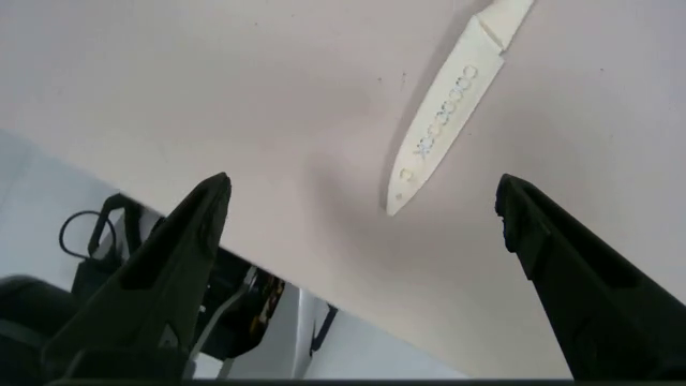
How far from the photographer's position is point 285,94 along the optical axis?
17.0 centimetres

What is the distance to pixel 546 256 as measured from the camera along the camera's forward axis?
0.303ft

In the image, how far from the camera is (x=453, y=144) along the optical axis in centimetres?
17.1

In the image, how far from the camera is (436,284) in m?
0.186

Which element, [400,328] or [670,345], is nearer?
[670,345]

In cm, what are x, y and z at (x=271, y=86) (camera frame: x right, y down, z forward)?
(-3.4, -5.2, 16.9)

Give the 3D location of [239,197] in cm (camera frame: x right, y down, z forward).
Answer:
(-5.2, 0.2, 18.0)

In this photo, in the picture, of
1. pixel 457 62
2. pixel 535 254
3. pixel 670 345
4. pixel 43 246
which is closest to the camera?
pixel 670 345

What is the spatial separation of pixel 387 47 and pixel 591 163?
4.62 inches

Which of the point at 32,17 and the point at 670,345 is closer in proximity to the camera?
the point at 670,345

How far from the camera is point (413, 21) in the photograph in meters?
0.164

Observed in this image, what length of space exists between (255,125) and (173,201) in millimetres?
59

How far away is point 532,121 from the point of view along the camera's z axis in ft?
0.559

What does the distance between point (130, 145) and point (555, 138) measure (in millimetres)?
213

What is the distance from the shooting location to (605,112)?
17.0 centimetres

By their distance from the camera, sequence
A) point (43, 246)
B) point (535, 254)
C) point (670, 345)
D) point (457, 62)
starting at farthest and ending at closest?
point (43, 246) > point (457, 62) > point (535, 254) > point (670, 345)

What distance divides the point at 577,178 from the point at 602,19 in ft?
0.248

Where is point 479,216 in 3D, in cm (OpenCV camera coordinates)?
(7.1, 1.2, 17.9)

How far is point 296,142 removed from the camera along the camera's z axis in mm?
174

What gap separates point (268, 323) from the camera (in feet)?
3.600

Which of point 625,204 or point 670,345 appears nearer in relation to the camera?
point 670,345

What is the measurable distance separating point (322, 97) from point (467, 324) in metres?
0.143

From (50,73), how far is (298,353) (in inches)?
40.53
